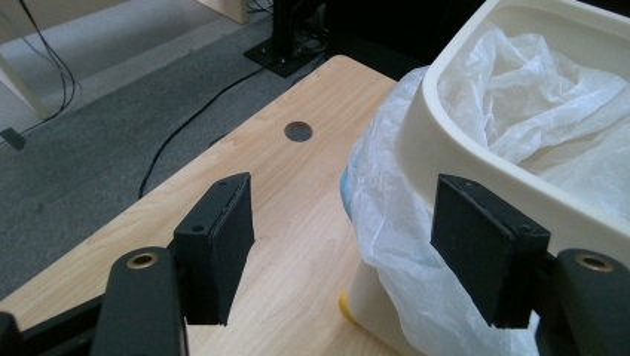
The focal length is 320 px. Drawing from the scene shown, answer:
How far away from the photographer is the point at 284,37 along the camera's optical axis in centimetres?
167.8

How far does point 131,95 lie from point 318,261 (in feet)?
4.806

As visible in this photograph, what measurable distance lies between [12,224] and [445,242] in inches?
57.59

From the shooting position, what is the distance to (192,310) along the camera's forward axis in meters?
0.073

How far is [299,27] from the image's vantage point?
185.0 cm

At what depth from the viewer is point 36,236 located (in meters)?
1.070

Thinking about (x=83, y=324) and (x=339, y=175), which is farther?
(x=339, y=175)

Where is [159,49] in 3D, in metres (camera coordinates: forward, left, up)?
(1.723, 0.834, 0.692)

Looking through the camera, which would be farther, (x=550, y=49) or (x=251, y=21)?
(x=251, y=21)

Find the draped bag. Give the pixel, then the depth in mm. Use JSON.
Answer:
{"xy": [394, 200], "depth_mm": 140}

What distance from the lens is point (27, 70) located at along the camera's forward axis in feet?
4.998

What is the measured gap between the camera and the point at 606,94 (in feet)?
0.648

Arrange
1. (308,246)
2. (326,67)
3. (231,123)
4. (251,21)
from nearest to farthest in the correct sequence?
(308,246), (326,67), (231,123), (251,21)

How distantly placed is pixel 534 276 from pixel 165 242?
435mm

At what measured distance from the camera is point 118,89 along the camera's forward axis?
59.76 inches

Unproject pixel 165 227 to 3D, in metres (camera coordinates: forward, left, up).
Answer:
(0.436, 0.202, -0.067)

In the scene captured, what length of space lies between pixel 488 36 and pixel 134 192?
1.287 m

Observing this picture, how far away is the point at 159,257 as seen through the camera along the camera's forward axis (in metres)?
0.068
